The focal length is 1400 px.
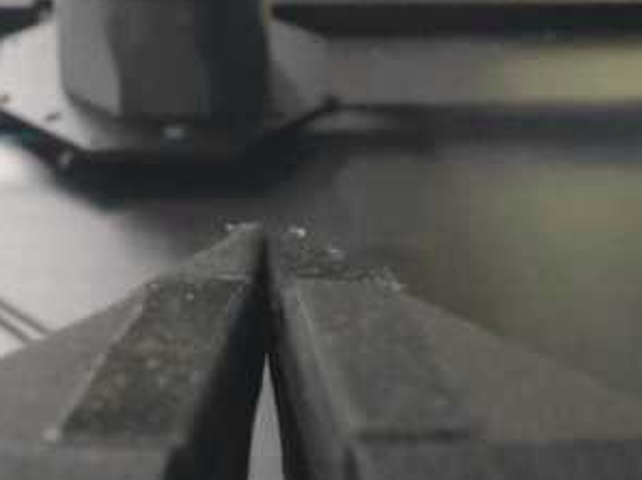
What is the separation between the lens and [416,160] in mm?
564

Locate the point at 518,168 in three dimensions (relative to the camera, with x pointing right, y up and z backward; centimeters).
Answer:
(7.8, 2.8, -56.2)

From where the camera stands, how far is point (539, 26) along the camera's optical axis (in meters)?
0.690

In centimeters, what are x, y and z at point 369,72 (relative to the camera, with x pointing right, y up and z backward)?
(2.2, 7.6, -63.5)

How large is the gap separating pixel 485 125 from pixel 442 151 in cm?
3.2

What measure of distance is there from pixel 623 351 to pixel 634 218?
90mm

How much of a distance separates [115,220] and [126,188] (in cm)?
2.5

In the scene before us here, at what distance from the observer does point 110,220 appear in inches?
20.20

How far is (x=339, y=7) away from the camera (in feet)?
2.237

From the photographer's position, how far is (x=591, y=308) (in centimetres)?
47.9

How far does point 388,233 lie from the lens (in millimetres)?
514

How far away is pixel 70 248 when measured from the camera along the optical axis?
1.625 ft

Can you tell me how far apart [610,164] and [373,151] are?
0.311 ft

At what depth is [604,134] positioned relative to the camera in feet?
1.940

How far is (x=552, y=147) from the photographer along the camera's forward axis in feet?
1.900

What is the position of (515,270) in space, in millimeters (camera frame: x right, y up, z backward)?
(68, -11, -497)
